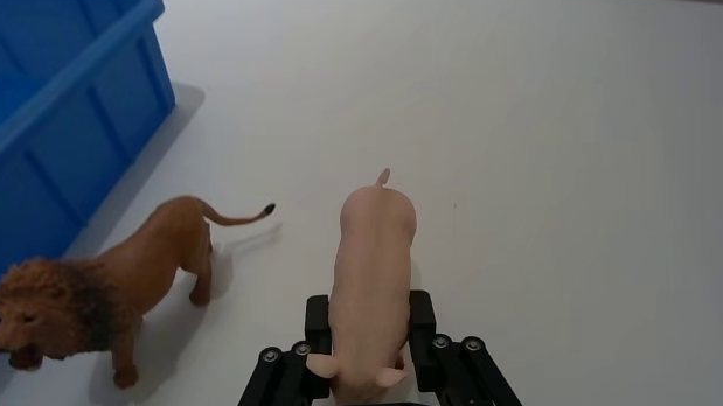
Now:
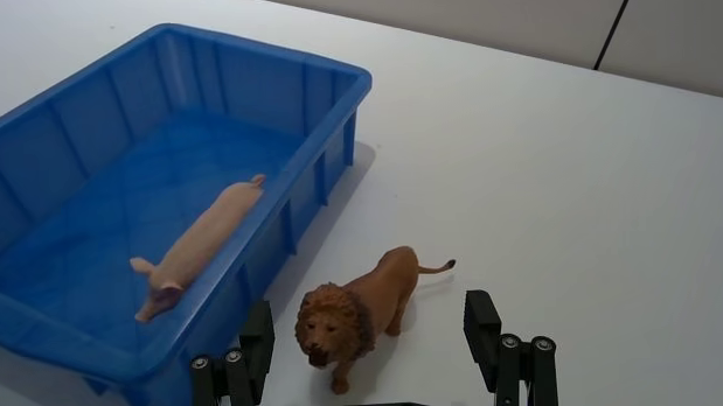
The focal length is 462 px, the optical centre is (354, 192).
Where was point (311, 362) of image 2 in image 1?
[14, 362]
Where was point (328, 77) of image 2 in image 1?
[111, 5]
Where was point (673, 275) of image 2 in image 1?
[535, 186]
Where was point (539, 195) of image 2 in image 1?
[391, 117]
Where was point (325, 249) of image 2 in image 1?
[128, 214]
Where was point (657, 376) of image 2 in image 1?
[510, 300]
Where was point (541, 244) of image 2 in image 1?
[390, 172]
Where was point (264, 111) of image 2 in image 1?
[58, 60]
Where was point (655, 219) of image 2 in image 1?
[519, 127]
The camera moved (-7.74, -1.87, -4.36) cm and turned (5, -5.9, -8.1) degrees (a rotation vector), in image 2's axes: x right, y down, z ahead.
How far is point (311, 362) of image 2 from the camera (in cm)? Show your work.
Same point in image 1: (14, 362)
Lens distortion: small
Without the rotation = (14, 362) rotated by (-5, 5.9, 8.1) degrees = (52, 350)
Parallax in x = 52 - 311 = -259 px
Pixels from centre = 52 - 354 = -302 px
Depth = (focal length * move right - pixels from centre * move ahead) / parallax = (462 * (-7.74) - (-302) * (-4.36)) / (-259) = (-3575.88 - 1316.72) / (-259) = -4892.6 / (-259) = 18.9 cm
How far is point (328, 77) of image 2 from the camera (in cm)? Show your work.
Same point in image 1: (111, 5)
Lens distortion: small
Without the rotation = (111, 5) rotated by (-5, 5.9, 8.1) degrees = (199, 31)
Parallax in x = 199 - 328 = -129 px
Pixels from centre = 199 - 354 = -155 px
Depth = (focal length * move right - pixels from centre * move ahead) / parallax = (462 * (-7.74) - (-155) * (-4.36)) / (-129) = (-3575.88 - 675.8) / (-129) = -4251.68 / (-129) = 33.0 cm
